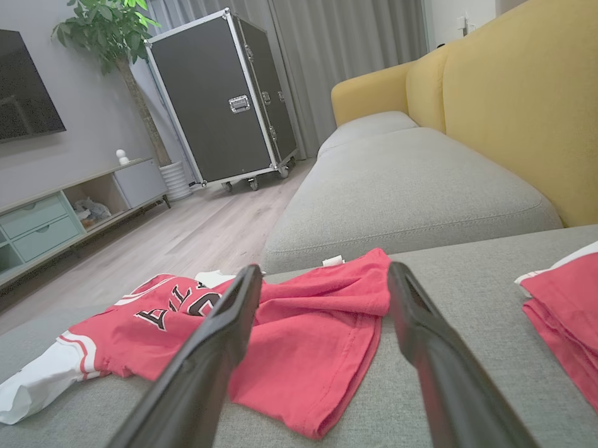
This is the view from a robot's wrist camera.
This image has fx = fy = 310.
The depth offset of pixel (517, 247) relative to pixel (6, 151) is -1.80 m.
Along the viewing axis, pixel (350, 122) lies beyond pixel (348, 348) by 2.21 m.
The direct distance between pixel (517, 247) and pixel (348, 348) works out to 0.24 m.
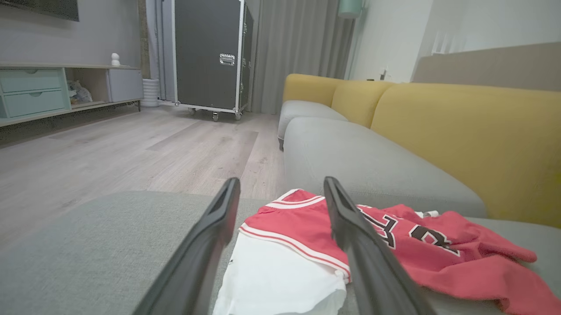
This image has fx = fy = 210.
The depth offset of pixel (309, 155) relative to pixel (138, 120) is -1.38 m.
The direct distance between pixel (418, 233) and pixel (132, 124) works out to 2.38 m.
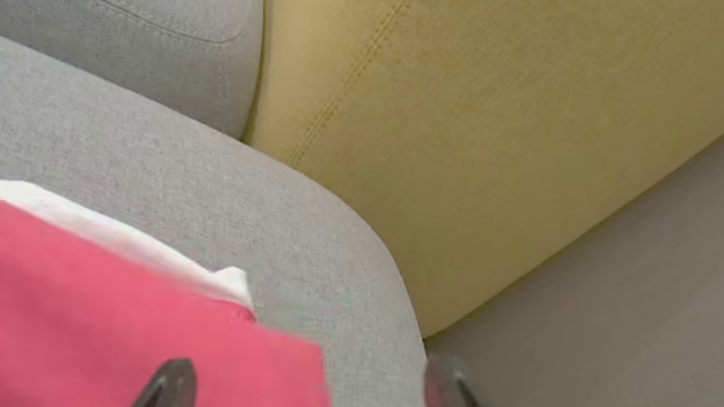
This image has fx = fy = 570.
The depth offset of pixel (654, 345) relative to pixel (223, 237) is 0.17 m.
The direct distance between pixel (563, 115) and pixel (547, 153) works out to 0.03 m.
